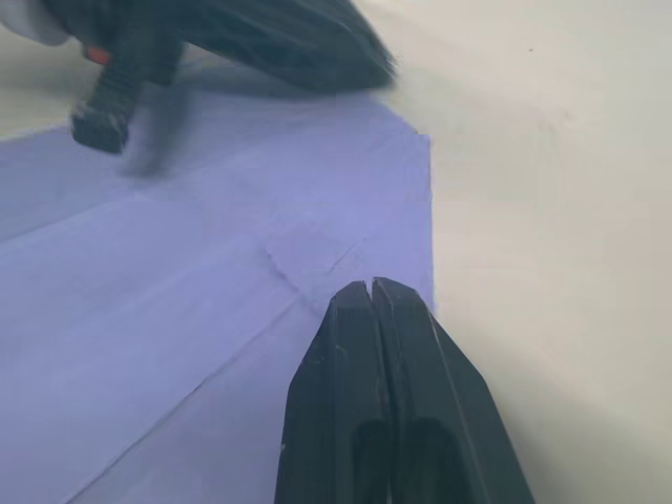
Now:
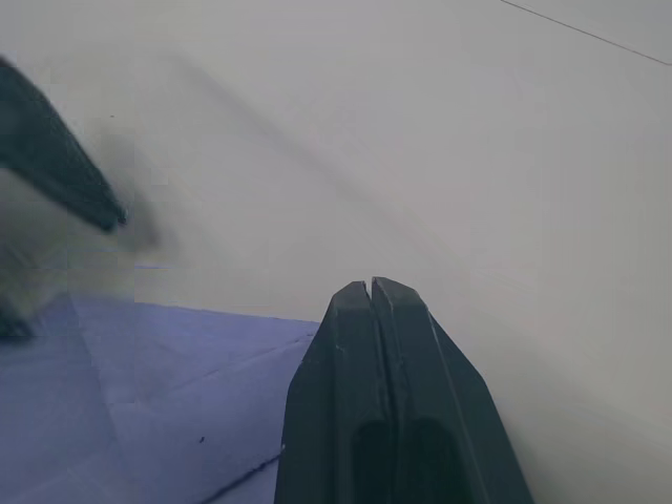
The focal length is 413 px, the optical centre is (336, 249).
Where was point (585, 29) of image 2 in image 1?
out of view
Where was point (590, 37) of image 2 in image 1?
out of view
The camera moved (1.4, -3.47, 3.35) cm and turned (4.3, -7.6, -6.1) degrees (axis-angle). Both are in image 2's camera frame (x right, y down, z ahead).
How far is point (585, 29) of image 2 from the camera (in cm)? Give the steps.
Same point in image 1: out of view, so can't triangulate
Depth ~ 18.2 cm
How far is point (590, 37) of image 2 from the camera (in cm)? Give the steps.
Same point in image 1: out of view, so can't triangulate
Depth ~ 17.8 cm
